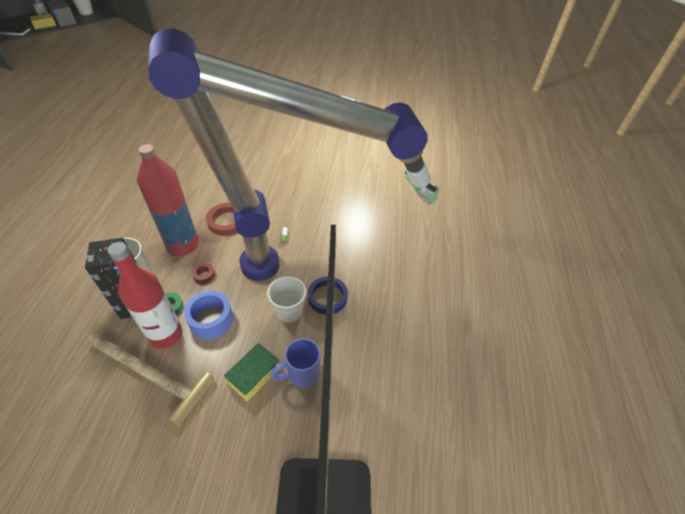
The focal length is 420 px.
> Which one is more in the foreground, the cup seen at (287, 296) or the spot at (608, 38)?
The cup seen at (287, 296), by the look of it.
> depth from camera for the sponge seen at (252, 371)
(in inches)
I'd say 34.9 in.
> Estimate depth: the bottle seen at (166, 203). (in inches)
Looks like 38.9 in.
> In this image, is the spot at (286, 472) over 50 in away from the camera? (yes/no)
no
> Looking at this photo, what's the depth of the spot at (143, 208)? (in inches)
The depth is 48.8 in.
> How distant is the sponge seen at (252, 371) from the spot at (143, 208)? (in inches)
Around 25.6 in, point to point.
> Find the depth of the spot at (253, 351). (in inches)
36.0 in.
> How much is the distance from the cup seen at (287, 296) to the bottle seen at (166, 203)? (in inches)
Around 14.1 in.
